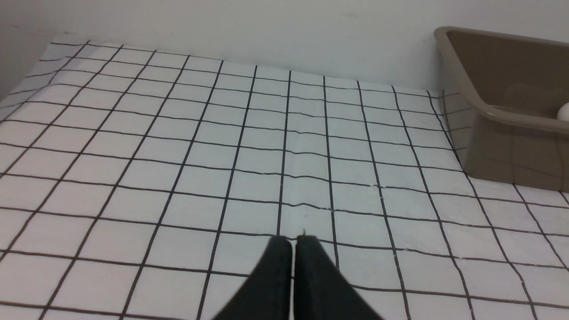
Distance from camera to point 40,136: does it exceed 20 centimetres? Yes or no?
Yes.
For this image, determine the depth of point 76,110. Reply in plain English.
Somewhere near 40.4 centimetres.
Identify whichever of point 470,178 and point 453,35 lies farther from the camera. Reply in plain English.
The more distant is point 453,35.
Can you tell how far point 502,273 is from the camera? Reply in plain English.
It's roughly 31.0 centimetres from the lens.
